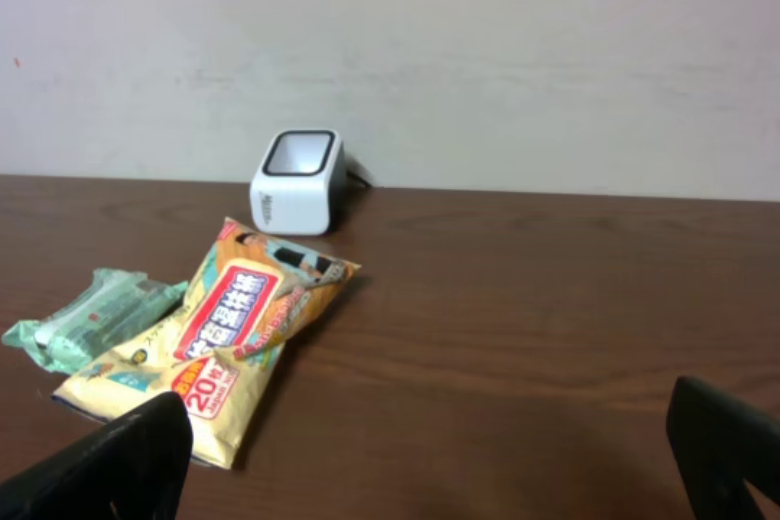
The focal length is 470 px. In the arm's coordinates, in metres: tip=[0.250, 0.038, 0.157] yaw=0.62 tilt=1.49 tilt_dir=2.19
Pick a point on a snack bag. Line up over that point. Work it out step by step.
Snack bag: at (265, 286)
Where the gripper would land: below the picture
Gap right in the picture ≈ -0.118 m
Gap up in the picture ≈ 0.223 m
Picture right, in the arm's axes = (cos(yaw), sin(yaw)) = (cos(0.62), sin(0.62)) = (0.814, 0.581)
Picture up, in the arm's axes = (-sin(yaw), cos(yaw)) = (-0.581, 0.814)
Move = gap right * picture right + gap up * picture up = -0.118 * (0.814, 0.581) + 0.223 * (-0.581, 0.814) = (-0.226, 0.113) m
Goal = tip + move = (0.250, 0.038) + (-0.226, 0.113) = (0.024, 0.151) m
Distance to move = sqrt((-0.226)^2 + 0.113^2) = 0.253 m
Lined up before the move (within 0.02 m)? 0.253 >= 0.02, so no
